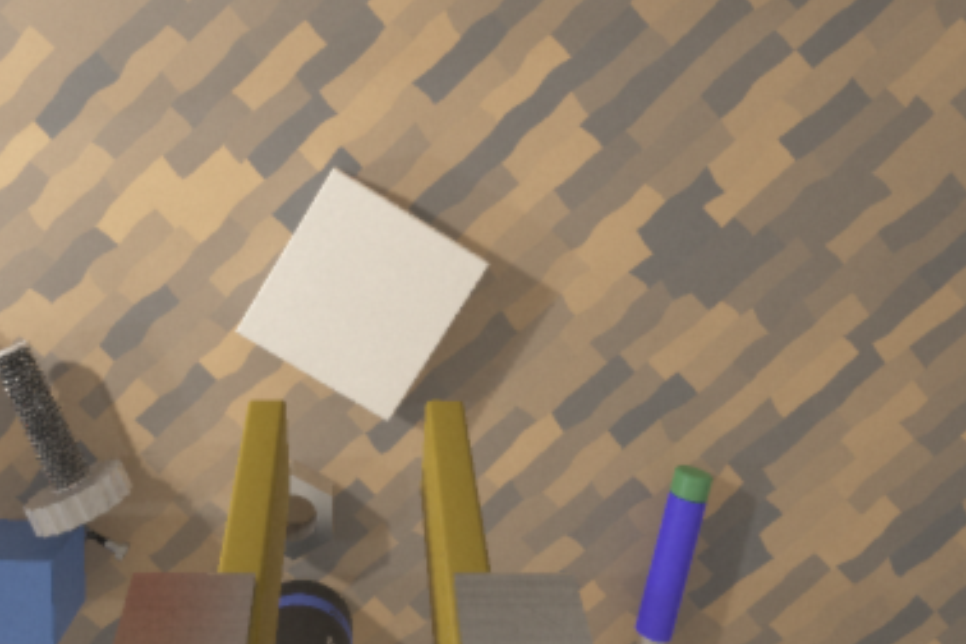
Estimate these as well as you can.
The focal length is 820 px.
Q1. hmm, the nut... left of my hand or right?
A1. Left, I think.

Q2. For the bolt at <111, 545>, what's the left/right correction for the gripper?
A2. Estimate: 12.8 centimetres to the left.

Q3. the box at <361, 295> less than 50 centimetres from the end effector fingertips
A3. yep

